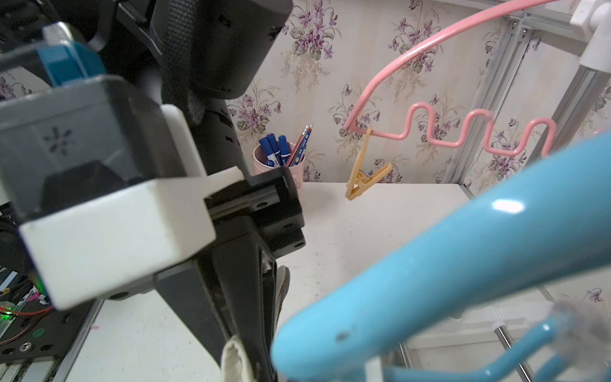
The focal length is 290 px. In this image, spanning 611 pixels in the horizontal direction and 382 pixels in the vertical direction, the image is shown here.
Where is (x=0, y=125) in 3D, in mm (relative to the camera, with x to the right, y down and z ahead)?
(-65, -13, 74)

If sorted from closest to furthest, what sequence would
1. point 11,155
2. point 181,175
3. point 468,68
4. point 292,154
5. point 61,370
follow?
point 11,155
point 181,175
point 61,370
point 292,154
point 468,68

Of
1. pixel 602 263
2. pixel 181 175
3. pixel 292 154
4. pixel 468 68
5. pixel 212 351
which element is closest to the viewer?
pixel 602 263

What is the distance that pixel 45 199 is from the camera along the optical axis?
76 mm

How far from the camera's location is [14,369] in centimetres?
36.9

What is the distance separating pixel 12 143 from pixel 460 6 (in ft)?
2.340

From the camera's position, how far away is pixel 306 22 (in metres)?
0.580

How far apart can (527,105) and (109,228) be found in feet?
2.451

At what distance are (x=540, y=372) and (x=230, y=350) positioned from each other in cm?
12.0

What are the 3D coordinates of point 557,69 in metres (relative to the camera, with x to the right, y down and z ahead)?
(0.491, -0.221, 0.510)

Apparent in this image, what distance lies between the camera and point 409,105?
0.682 metres

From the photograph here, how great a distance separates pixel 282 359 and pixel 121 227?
49mm

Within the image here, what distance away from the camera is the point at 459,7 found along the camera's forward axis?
0.568 m

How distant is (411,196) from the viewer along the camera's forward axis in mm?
678

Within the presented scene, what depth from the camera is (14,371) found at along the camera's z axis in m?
0.367

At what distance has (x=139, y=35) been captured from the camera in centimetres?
17.3

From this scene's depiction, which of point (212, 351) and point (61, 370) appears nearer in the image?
point (212, 351)

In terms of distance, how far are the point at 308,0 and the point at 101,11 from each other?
0.468 metres

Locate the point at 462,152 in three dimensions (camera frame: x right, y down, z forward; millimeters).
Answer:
(424, -96, 740)

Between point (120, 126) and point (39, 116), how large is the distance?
0.015 meters

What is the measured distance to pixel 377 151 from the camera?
744 mm

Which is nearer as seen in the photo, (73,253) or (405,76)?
(73,253)

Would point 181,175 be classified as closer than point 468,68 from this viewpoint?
Yes
